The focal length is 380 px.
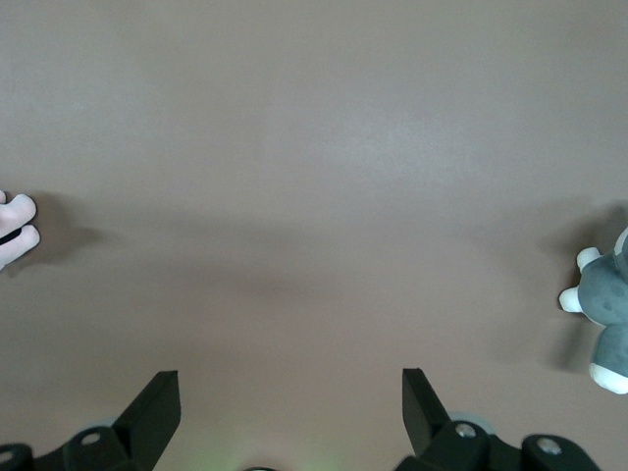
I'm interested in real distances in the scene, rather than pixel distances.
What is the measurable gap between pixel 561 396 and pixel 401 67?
0.621 m

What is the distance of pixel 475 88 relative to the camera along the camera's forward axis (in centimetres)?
58.3

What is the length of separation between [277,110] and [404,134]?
0.205 meters

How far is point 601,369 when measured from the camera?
0.545 meters

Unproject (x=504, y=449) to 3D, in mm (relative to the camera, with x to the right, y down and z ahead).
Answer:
(52, 59, 103)

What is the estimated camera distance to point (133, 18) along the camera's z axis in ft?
1.910

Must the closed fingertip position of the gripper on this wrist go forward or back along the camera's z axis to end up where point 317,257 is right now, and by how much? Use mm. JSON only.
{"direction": "forward", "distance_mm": 468}

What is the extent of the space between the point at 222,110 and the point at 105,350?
46.6 centimetres

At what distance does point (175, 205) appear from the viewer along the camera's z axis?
0.625 m

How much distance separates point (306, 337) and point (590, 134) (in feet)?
1.834

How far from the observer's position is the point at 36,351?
672 millimetres

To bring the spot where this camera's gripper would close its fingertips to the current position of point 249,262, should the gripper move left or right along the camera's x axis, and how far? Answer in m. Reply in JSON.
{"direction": "left", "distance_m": 0.101}

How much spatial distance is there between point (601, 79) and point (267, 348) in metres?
0.683

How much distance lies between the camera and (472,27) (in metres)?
0.570

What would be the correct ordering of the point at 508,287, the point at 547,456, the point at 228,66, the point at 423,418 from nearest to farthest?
the point at 547,456, the point at 423,418, the point at 228,66, the point at 508,287

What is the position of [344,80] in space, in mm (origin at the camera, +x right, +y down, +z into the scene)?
(44, -243, 588)

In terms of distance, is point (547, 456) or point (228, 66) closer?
point (547, 456)

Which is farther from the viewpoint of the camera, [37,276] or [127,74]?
[37,276]

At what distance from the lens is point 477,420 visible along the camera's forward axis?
666mm

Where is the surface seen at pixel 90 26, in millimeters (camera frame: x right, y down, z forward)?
(-352, -328, 586)

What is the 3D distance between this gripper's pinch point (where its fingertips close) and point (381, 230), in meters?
0.478

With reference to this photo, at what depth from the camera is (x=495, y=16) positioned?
1.860ft

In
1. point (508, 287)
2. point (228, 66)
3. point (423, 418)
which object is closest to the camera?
point (423, 418)

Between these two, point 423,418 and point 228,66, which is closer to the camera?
point 423,418

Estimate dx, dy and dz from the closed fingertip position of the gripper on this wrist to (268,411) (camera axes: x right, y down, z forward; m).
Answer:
(-0.075, 0.253, 0.514)

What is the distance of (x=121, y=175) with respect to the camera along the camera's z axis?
0.619 m

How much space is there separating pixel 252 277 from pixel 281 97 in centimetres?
29.5
